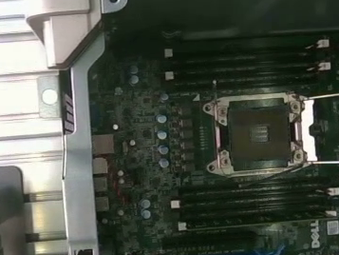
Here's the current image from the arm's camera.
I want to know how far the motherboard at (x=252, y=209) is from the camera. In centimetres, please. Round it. Around 36 cm.
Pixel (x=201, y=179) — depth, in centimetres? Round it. Around 36 cm.
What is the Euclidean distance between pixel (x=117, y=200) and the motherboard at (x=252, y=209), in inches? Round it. Around 5 in.
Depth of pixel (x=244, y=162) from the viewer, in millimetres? Around 360 mm.
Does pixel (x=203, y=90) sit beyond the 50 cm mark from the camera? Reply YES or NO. NO.
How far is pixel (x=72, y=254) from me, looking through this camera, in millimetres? Around 194 mm.
